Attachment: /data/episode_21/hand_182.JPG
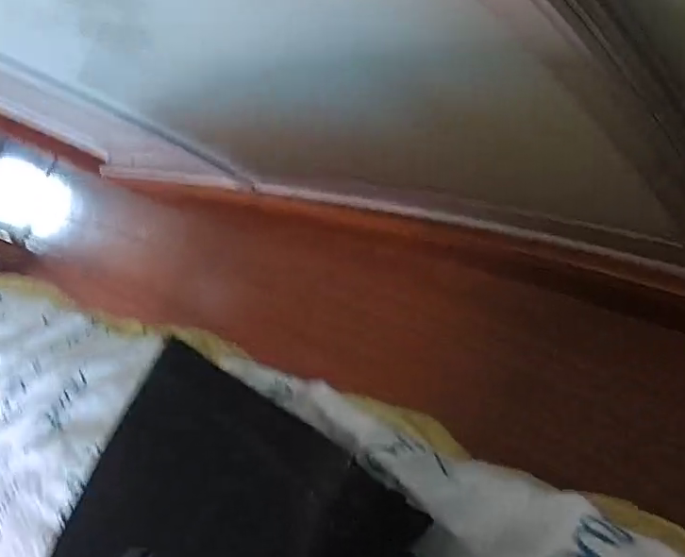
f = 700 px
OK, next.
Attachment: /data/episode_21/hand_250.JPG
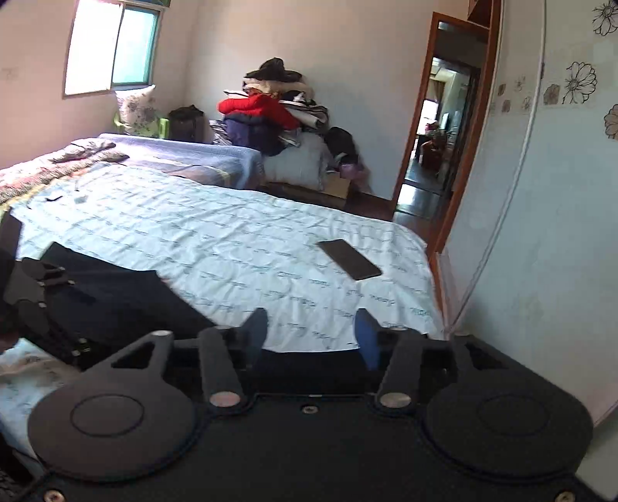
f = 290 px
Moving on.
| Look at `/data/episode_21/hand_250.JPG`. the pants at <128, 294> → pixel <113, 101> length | 2.667 meters |
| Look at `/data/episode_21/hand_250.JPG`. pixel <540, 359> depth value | 0.411 meters |
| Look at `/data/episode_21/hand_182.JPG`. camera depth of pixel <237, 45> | 0.565 meters |
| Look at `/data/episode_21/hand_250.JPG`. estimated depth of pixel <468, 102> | 3.339 meters |
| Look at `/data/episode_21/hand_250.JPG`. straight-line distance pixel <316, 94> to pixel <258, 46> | 0.858 meters |
